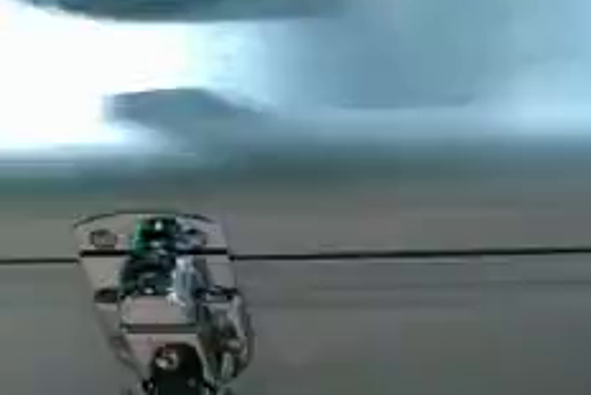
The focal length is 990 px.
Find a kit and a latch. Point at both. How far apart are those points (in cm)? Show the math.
Kit: at (273, 215), depth ~ 19.8 cm
Latch: at (161, 276), depth ~ 20.8 cm
Offset in the image plane ~ 2.7 cm
Depth offset = 20.8 - 19.8 = 1.0 cm
Distance = sqrt(offset in the image plane**2 + depth offset**2) = sqrt(2.7**2 + 1.0**2) = 2.9 cm
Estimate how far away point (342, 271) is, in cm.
20.7
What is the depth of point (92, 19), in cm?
23.2
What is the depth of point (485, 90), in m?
0.195
